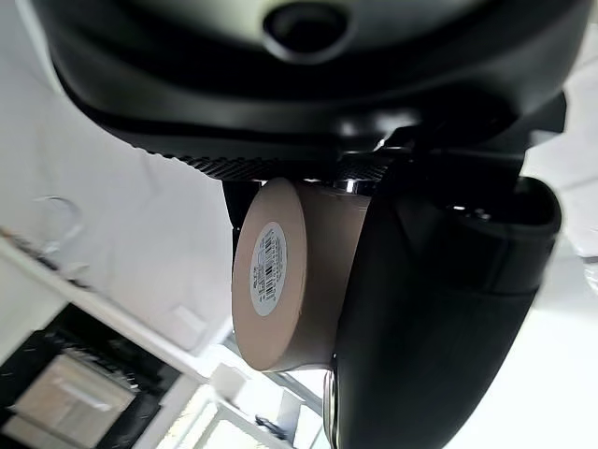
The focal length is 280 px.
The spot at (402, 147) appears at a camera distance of 61 mm.
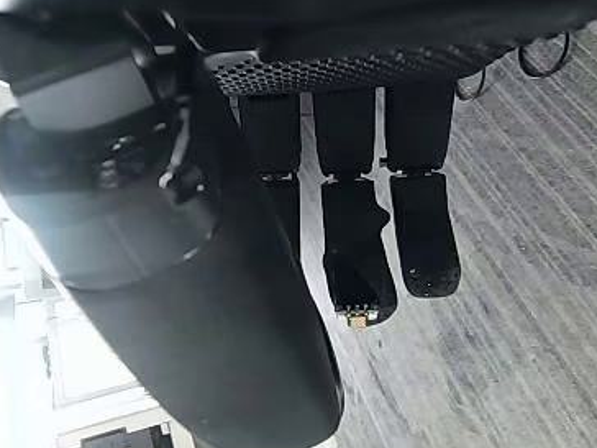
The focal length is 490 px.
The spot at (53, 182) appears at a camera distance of 61 mm.
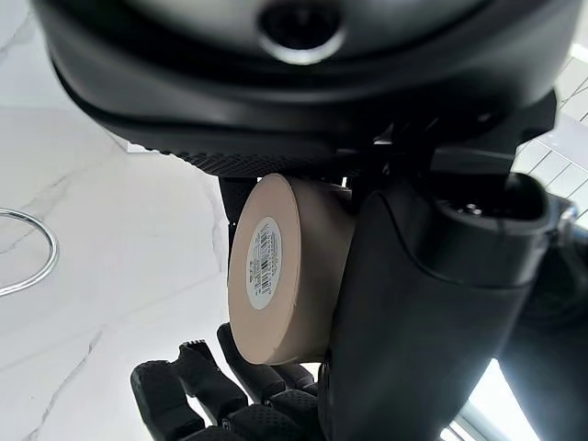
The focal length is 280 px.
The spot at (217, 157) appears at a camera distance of 82 mm.
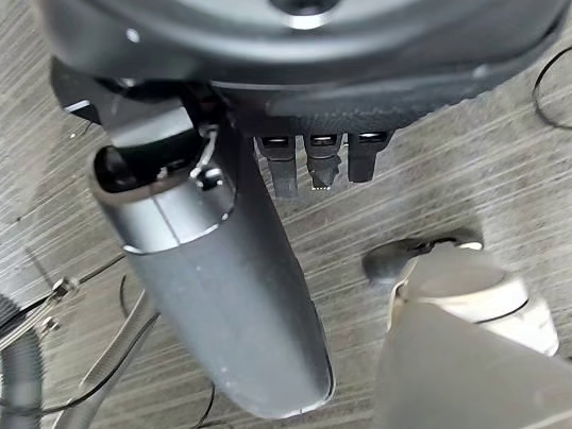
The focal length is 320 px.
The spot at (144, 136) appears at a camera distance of 62 mm.
